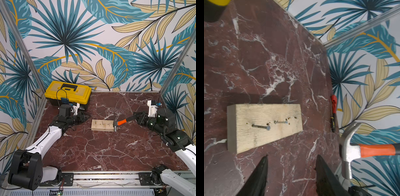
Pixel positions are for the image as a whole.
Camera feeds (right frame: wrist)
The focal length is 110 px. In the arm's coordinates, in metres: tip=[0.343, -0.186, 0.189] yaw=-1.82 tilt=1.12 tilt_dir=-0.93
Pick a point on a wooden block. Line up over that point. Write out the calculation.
Wooden block: pixel (253, 117)
Spot straight below the gripper: (215, 147)
Error right in the picture ≈ 0.043 m
Error up in the picture ≈ 0.051 m
Picture right, in the arm's axes = (cos(yaw), sin(yaw)) = (cos(-1.82), sin(-1.82)) = (-0.247, -0.969)
Picture up, in the arm's axes = (-sin(yaw), cos(yaw)) = (0.969, -0.247)
Move = error right × picture right + error up × picture up = 0.043 × (-0.247, -0.969) + 0.051 × (0.969, -0.247) = (0.039, -0.054) m
New position = tip + move = (0.343, -0.186) + (0.039, -0.054) = (0.382, -0.240) m
Length of the move = √(0.039² + (-0.054)²) = 0.067 m
Lined up already (within 0.02 m)? 0.067 ≥ 0.02, so no
